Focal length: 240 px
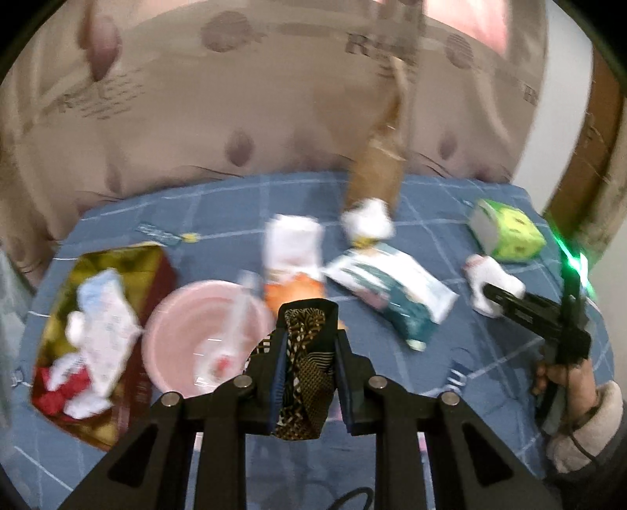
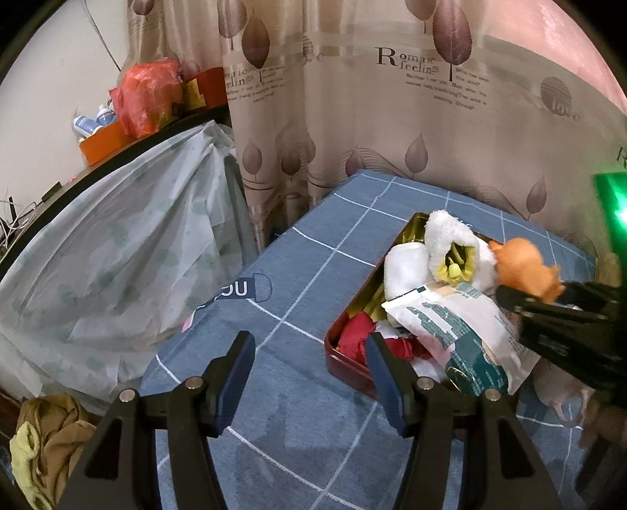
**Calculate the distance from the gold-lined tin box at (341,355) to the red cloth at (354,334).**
36 millimetres

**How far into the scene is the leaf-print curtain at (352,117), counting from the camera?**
447 millimetres

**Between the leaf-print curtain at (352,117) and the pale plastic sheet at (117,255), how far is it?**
638 millimetres

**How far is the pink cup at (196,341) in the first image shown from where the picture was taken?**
194 millimetres

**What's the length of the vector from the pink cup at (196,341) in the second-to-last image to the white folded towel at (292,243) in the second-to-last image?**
132 millimetres

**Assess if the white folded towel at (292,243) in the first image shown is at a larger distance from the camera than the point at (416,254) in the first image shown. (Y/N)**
N

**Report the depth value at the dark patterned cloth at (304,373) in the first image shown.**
97 millimetres

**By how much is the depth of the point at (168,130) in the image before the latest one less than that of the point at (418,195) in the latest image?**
101 millimetres

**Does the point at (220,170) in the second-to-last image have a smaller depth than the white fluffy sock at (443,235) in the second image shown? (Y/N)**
N

